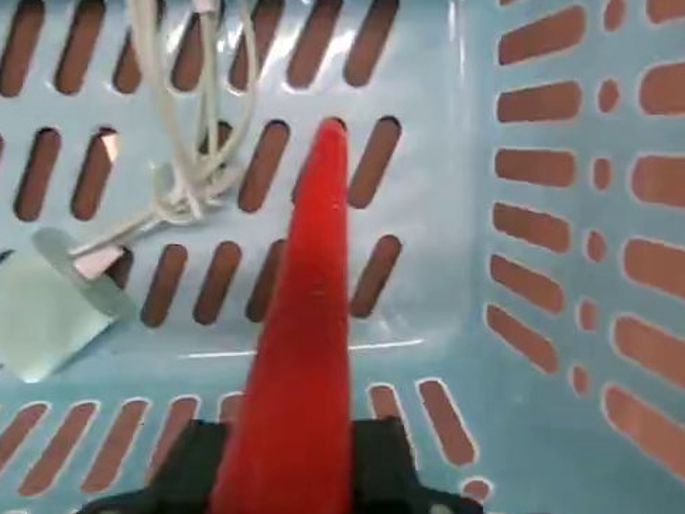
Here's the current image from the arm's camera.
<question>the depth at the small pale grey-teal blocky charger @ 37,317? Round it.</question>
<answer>About 8 in from the camera.</answer>
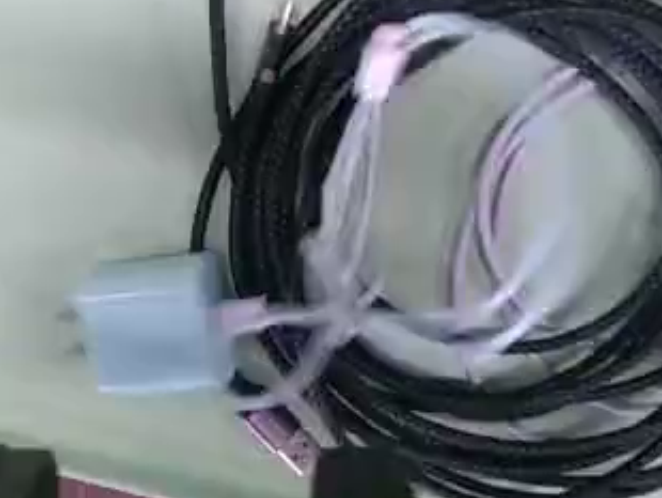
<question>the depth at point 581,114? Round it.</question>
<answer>About 11 in from the camera.</answer>
